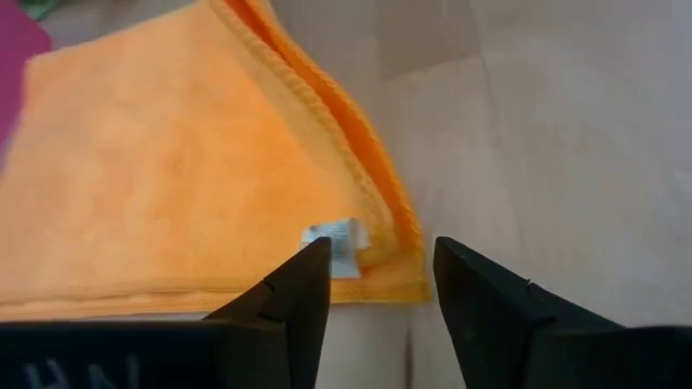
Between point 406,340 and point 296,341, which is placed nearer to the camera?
point 296,341

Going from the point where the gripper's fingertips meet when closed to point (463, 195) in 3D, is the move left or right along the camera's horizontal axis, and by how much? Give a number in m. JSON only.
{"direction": "right", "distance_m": 0.033}

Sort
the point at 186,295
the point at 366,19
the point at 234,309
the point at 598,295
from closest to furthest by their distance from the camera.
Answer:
the point at 234,309 < the point at 598,295 < the point at 186,295 < the point at 366,19

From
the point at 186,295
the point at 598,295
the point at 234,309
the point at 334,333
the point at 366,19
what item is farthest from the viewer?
the point at 366,19

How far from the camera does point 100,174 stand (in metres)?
0.205

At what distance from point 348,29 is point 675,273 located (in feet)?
0.570

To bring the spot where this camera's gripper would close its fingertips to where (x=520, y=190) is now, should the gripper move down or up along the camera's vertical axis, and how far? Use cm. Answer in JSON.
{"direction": "up", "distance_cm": 2.2}

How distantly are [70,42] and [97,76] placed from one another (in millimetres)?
86

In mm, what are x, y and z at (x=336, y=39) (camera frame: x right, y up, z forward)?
(-7, 86, 190)

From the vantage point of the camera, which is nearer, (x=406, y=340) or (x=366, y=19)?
(x=406, y=340)

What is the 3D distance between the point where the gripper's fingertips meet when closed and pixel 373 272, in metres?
0.022

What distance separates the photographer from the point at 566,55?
5.62 inches

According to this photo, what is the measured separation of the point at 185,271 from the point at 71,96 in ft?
0.620

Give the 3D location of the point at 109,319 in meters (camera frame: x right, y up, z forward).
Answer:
(-0.120, -0.061, 0.174)

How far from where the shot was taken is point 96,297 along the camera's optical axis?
0.169 meters

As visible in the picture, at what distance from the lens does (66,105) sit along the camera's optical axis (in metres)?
0.247

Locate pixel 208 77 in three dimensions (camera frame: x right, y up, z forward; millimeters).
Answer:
(-82, 70, 202)

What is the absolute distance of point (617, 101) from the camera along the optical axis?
12.9 cm

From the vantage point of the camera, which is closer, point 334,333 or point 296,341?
point 296,341

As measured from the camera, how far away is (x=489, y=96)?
14.6 centimetres

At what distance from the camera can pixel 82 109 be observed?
23.9 centimetres

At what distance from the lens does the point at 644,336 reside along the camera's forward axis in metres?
0.037

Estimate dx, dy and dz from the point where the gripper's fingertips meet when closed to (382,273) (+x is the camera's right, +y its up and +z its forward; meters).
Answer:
(0.002, -0.009, 0.019)

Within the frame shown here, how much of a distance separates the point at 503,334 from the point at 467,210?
0.235 feet

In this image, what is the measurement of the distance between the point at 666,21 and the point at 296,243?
16.9 centimetres

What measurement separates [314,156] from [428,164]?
0.050 meters

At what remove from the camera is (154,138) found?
0.199 m
